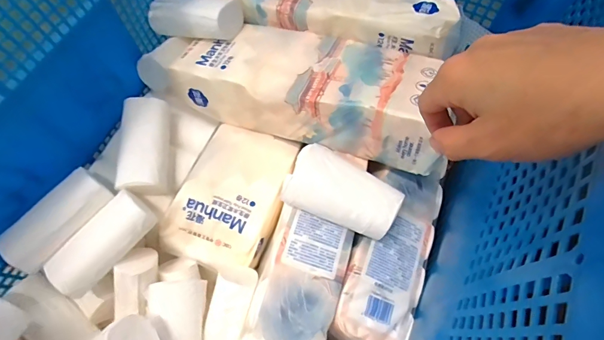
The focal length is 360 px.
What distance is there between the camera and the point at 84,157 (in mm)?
524

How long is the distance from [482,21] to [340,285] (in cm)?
39.5

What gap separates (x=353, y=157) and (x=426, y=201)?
11.7 cm

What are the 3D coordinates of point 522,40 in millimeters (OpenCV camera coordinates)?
(105, -61, 172)

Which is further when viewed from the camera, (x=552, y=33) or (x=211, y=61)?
(x=211, y=61)

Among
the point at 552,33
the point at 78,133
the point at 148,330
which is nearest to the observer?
the point at 552,33

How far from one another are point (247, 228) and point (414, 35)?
332mm

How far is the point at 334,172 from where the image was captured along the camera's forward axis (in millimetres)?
429

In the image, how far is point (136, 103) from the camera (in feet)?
1.680

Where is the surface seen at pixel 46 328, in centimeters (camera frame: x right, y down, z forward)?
(-30.7, 19.1, 43.7)

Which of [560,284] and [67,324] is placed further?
[67,324]

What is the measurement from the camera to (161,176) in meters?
0.490

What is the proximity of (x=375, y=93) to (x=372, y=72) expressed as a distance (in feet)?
0.141

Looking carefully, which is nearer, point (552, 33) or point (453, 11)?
point (552, 33)

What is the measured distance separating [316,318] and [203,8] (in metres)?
0.426

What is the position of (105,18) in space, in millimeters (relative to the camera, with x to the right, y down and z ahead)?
(-250, -192, 462)

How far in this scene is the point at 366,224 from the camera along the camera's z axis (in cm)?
42.3

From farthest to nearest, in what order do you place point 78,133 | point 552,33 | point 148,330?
1. point 78,133
2. point 148,330
3. point 552,33

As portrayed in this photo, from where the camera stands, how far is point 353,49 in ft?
1.602

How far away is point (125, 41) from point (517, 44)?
1.627 feet

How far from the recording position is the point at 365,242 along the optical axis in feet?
1.476

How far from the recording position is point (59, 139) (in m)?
0.474

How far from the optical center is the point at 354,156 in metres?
0.494
